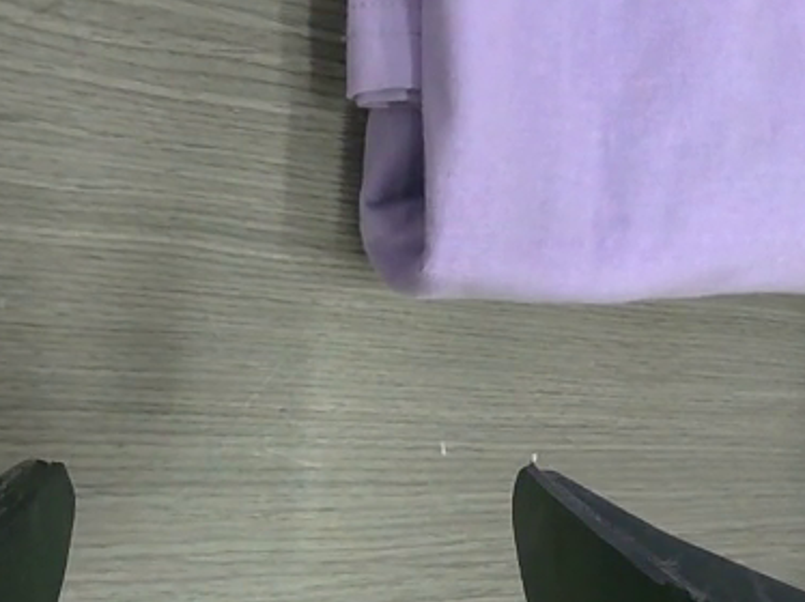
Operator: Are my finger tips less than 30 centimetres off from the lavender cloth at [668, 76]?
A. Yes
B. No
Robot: A. Yes
